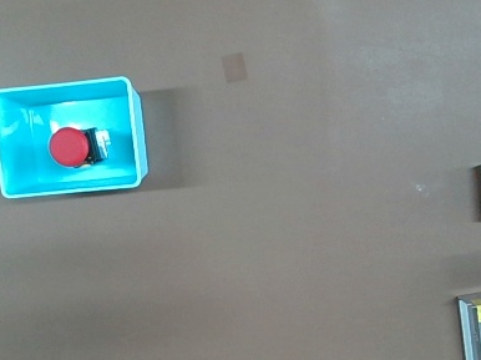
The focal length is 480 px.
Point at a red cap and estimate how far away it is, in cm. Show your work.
Position in the image: (70, 147)
Edge pixels: (49, 146), (89, 146)
Size in the image = 89 - 49 = 40 px
Actual size ~ 3.8 cm
Distance = focal length * actual size / size in the image = 480 * 3.8 / 40 = 45.6 cm
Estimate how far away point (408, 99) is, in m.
0.526
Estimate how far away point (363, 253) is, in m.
0.548
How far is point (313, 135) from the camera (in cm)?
53.5
